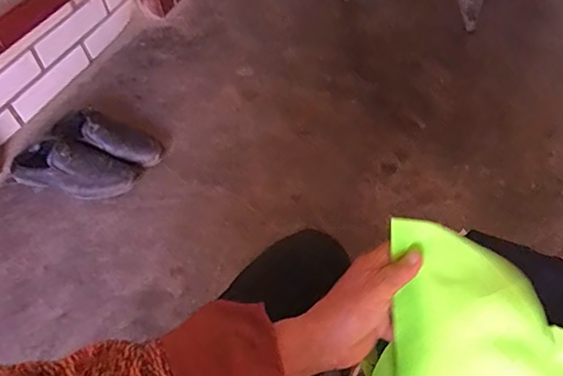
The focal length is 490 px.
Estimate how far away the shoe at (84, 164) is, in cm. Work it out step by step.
Opposite edges: (16, 156), (135, 184)
Real span across the line of sight ≈ 25.4 cm
Span in the image = √((135 − 16)² + (184 − 156)²) = 122 px
Depth = focal length × real span ÷ span in the image = 490 × 25.4 ÷ 122 = 102.0 cm
